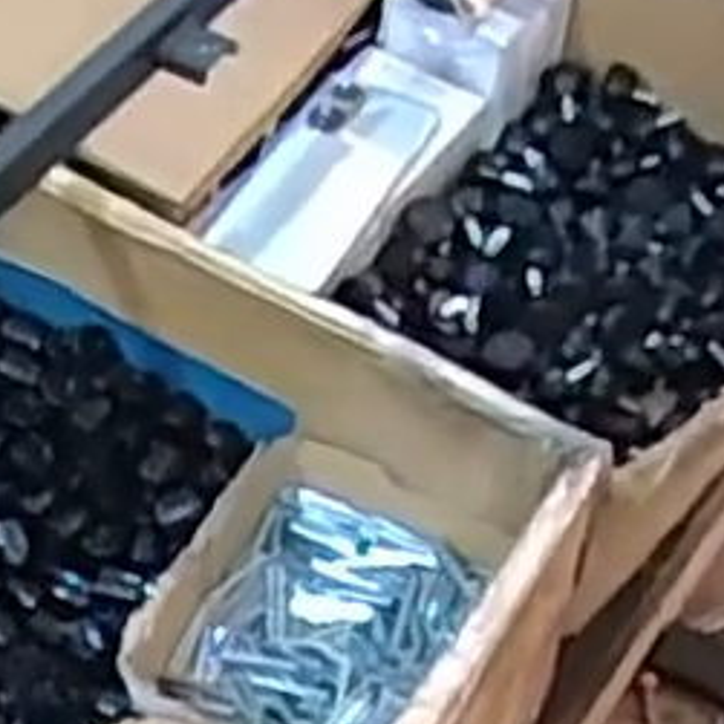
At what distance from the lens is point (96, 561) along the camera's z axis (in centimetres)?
89.3

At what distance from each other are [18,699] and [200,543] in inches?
4.18

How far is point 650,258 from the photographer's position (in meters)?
1.05

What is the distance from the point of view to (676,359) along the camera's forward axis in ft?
3.30

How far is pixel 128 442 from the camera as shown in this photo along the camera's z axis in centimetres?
92.9

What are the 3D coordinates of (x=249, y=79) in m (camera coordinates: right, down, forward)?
(-0.066, -0.165, 1.090)

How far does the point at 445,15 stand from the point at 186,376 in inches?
10.83

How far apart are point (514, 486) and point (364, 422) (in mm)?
81

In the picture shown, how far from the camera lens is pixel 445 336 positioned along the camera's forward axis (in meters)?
1.01

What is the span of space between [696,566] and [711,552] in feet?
0.05

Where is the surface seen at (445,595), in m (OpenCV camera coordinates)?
(0.039, 0.108, 0.863)

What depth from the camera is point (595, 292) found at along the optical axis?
3.406 feet

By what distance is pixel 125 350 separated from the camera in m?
0.95

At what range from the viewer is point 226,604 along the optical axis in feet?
2.93

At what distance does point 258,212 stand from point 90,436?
16.0cm

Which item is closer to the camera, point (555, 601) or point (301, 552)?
point (555, 601)

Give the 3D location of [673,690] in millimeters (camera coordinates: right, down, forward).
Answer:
(160, 169, 956)

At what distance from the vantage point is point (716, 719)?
95.3cm
